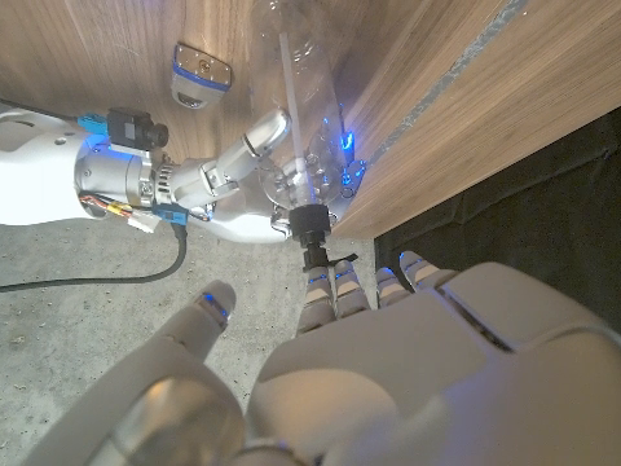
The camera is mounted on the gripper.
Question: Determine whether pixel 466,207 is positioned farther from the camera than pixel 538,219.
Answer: Yep

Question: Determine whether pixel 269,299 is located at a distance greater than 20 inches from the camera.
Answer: Yep

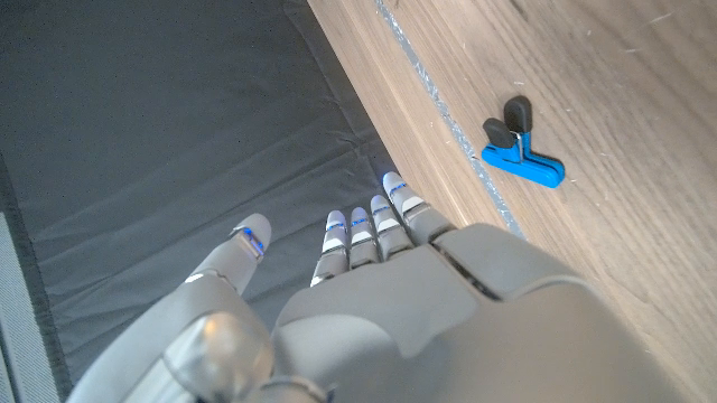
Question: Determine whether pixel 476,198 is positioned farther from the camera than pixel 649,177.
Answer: Yep

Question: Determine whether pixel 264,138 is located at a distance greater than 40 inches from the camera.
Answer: Nope

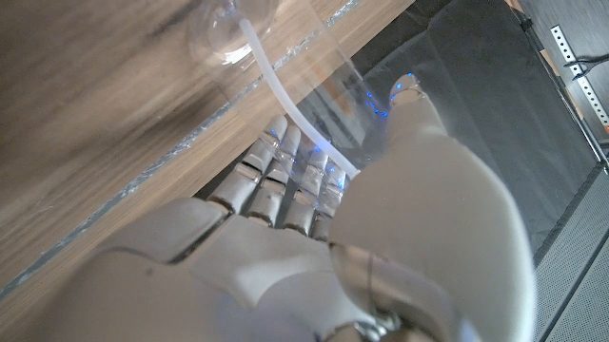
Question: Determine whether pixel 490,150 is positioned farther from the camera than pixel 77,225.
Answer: Yep

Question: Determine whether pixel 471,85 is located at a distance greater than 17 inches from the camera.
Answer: Yep

